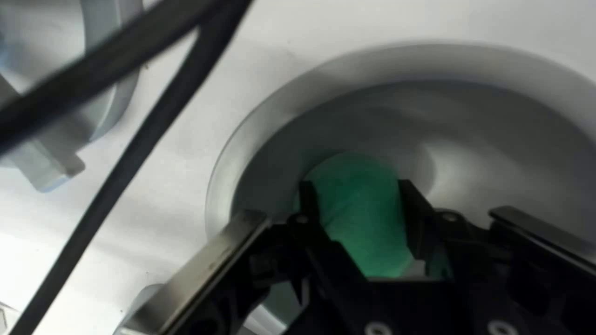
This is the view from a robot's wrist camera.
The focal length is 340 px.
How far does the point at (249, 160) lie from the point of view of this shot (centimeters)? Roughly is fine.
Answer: 13 centimeters from the camera.
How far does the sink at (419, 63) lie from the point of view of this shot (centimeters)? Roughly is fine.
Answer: 10 centimeters from the camera.
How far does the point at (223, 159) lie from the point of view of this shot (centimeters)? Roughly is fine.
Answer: 13 centimeters from the camera.
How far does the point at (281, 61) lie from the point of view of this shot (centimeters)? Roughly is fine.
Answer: 11 centimeters from the camera.
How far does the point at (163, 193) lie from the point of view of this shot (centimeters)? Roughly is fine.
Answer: 15 centimeters from the camera.
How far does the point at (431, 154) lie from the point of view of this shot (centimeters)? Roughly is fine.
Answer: 14 centimeters from the camera.
